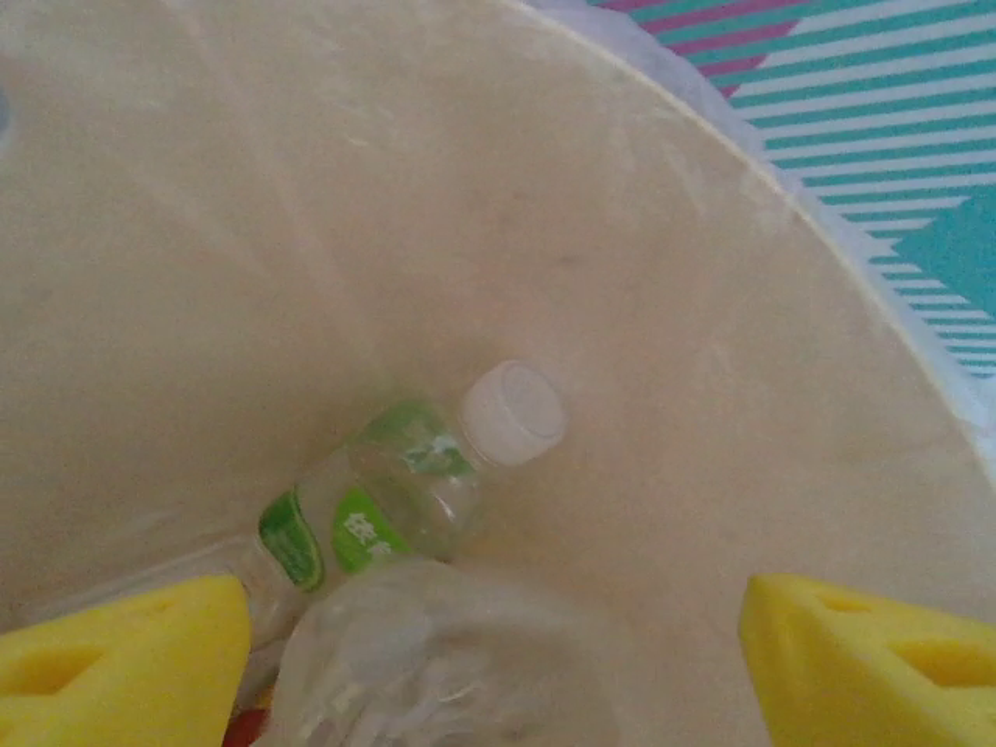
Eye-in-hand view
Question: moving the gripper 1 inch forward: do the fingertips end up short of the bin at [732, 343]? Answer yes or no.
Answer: yes

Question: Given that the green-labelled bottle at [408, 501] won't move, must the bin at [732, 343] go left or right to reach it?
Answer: left

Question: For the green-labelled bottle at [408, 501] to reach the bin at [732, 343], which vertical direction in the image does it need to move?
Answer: up

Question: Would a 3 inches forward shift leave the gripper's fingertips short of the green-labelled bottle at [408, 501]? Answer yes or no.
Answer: yes

